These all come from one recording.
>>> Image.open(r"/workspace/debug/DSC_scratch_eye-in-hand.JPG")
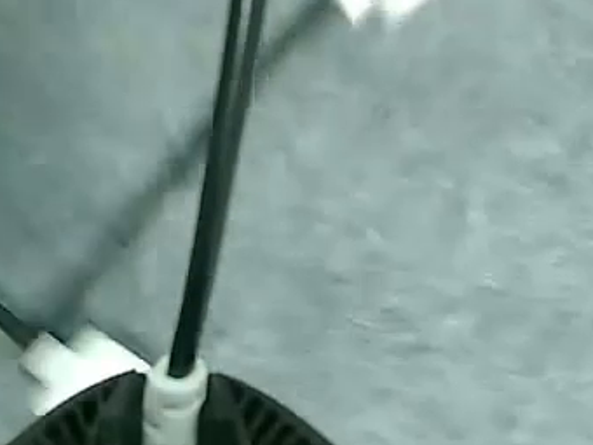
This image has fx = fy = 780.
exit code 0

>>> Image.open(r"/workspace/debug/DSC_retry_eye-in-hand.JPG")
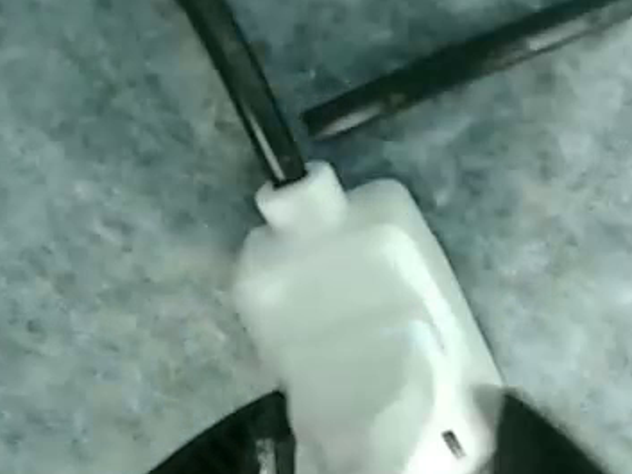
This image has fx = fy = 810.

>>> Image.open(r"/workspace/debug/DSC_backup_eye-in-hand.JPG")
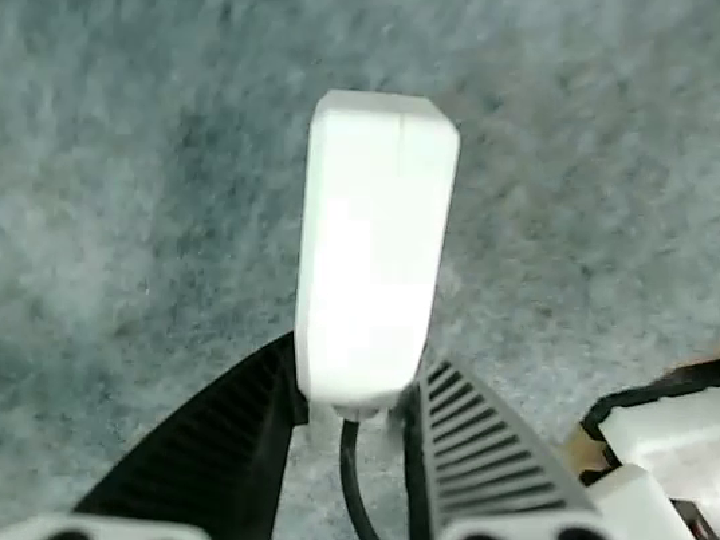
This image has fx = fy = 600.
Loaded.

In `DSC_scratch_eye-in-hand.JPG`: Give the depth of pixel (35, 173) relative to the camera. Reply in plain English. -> Roughly 21.9cm.
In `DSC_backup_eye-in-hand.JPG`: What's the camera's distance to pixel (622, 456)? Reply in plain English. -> 18.9cm, roughly.
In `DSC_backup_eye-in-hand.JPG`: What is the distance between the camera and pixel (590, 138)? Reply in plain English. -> Pixel (590, 138) sits about 13.6cm away.
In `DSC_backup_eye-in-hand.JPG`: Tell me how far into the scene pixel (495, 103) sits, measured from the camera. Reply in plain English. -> About 12.8cm from the camera.
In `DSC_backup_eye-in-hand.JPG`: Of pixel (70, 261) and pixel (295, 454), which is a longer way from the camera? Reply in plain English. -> Pixel (295, 454) lies farther out.
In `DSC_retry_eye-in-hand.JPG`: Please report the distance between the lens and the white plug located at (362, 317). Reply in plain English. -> It's 11.1cm away.
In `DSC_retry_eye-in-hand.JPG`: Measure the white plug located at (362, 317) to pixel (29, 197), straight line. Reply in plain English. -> approx 5.6cm
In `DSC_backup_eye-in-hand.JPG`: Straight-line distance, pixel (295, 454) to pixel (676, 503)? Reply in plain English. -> approx 12.4cm
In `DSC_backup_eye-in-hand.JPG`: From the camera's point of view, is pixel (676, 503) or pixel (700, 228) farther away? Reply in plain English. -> Pixel (676, 503), I'd say.
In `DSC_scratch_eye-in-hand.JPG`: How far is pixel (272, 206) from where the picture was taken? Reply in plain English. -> It's 22.4cm away.
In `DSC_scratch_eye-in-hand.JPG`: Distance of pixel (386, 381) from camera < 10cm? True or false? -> False
